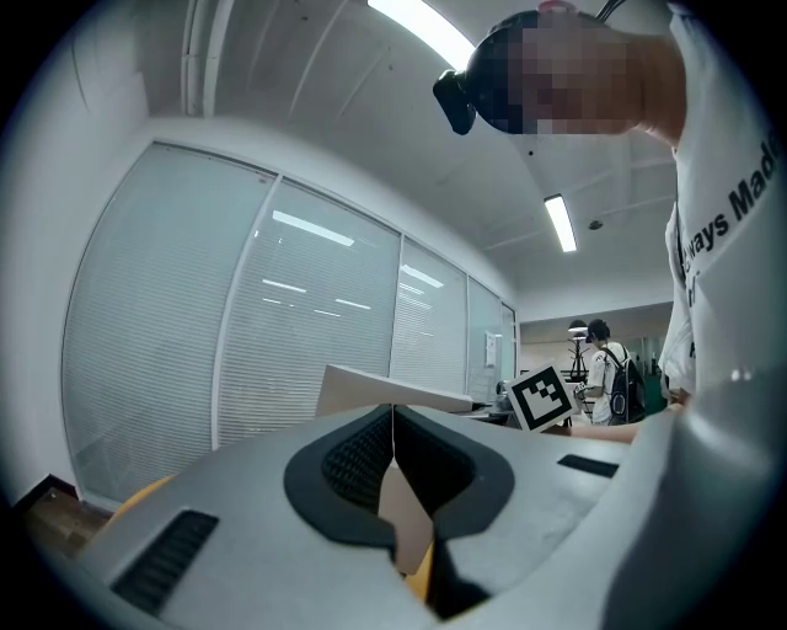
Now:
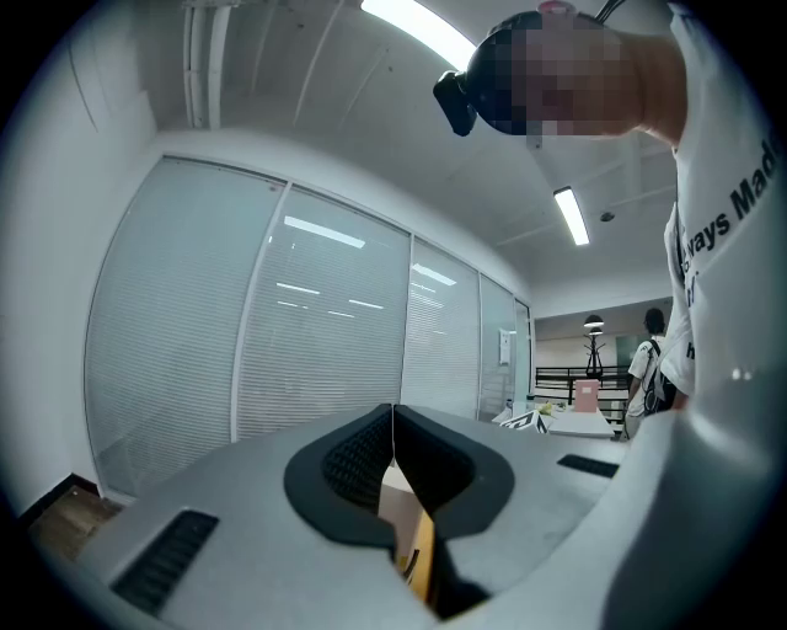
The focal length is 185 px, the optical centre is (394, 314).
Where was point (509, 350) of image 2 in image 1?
[495, 352]
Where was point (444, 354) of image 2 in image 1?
[431, 356]
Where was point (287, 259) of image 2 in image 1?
[274, 254]
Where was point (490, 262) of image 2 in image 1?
[478, 266]
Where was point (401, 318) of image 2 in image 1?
[388, 318]
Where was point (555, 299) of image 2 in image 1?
[540, 304]
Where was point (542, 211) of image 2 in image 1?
[532, 217]
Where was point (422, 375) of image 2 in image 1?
[408, 377]
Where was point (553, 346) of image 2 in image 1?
[538, 349]
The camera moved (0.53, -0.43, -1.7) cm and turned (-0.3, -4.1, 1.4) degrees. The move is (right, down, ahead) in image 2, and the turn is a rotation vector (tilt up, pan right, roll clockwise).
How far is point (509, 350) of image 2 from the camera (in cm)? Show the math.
In image 1: (495, 352)
Lens distortion: too large to triangulate
Depth by eye ≈ 253.8 cm
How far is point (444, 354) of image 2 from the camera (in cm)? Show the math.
In image 1: (431, 356)
Lens distortion: small
Corrected for the turn = (431, 356) rotated by (0.3, 4.1, -1.4) degrees = (446, 355)
Parallax in x = 446 − 444 = 2 px, too small to triangulate
Depth by eye ≈ 169.6 cm
